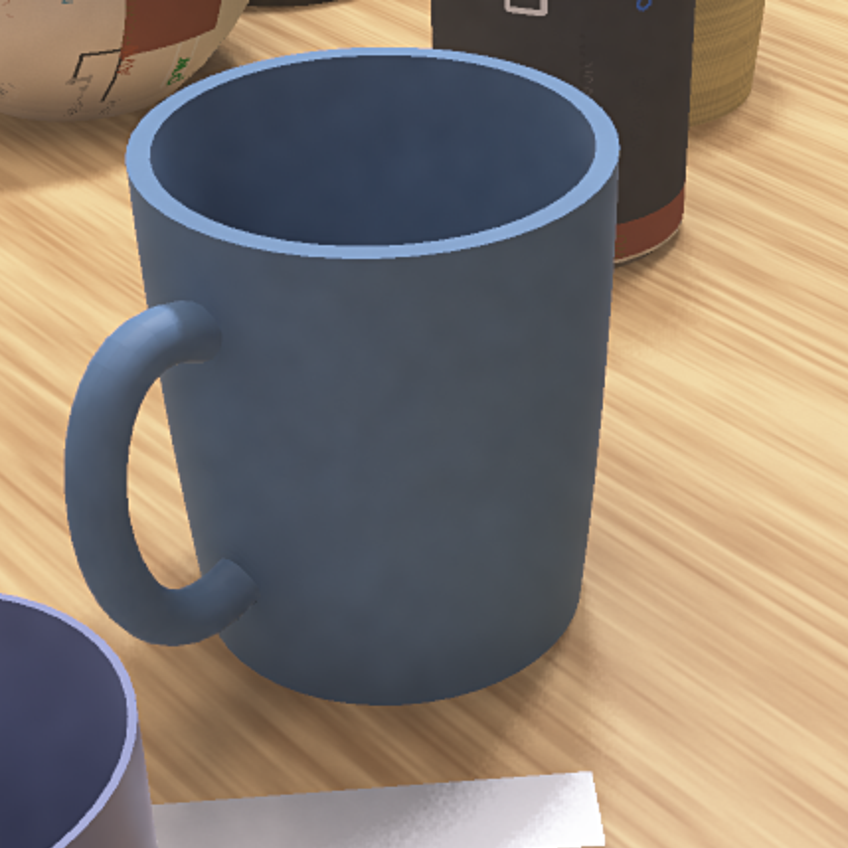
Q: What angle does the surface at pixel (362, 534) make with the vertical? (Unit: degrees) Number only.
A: 3
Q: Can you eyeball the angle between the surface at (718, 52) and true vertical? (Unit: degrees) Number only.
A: 4
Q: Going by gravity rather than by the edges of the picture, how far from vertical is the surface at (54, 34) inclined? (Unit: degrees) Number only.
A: 21
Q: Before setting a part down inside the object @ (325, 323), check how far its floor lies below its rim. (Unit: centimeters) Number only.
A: 9.3
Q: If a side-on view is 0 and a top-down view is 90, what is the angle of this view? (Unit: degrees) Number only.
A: 33
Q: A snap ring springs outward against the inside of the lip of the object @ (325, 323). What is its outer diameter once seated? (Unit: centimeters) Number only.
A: 7.6
